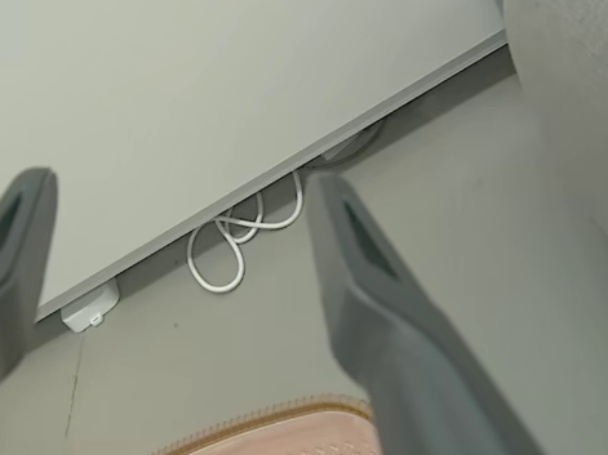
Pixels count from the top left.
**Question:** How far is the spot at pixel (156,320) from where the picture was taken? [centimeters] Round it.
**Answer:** About 89 cm.

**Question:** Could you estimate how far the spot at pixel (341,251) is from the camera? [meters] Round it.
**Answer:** Close to 0.09 m.

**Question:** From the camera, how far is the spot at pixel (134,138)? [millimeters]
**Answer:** Close to 759 mm.

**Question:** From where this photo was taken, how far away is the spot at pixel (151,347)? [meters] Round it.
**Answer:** Its depth is about 0.86 m.

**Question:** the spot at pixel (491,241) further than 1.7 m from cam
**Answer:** no

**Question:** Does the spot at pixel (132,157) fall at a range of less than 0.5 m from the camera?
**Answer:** no

